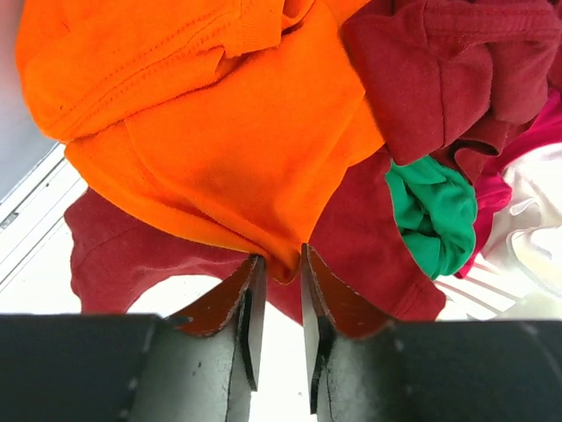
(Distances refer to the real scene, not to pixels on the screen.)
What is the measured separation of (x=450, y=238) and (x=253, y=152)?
175 mm

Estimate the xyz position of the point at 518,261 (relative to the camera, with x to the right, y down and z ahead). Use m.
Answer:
(0.186, 0.039, 0.271)

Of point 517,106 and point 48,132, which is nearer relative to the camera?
point 48,132

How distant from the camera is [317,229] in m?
0.181

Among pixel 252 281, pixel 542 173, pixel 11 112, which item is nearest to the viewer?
pixel 252 281

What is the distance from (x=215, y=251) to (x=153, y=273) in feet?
0.109

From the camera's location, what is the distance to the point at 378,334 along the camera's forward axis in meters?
0.039

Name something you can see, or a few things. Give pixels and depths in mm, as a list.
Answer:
- bright orange t-shirt (220, 132): 141 mm
- dark red t-shirt (133, 255): 155 mm

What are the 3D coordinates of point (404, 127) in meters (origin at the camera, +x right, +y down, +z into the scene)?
(0.061, -0.044, 0.176)

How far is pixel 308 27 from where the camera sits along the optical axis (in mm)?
148

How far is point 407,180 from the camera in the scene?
0.736 feet

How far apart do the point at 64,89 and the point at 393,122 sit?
14.9cm

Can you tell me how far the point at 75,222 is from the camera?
0.518 feet

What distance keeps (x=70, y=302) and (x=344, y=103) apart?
0.290 metres

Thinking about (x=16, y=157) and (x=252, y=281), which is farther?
(x=16, y=157)

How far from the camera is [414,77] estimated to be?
0.157 m

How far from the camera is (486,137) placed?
8.60 inches

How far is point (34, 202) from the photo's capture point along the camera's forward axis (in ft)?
1.033
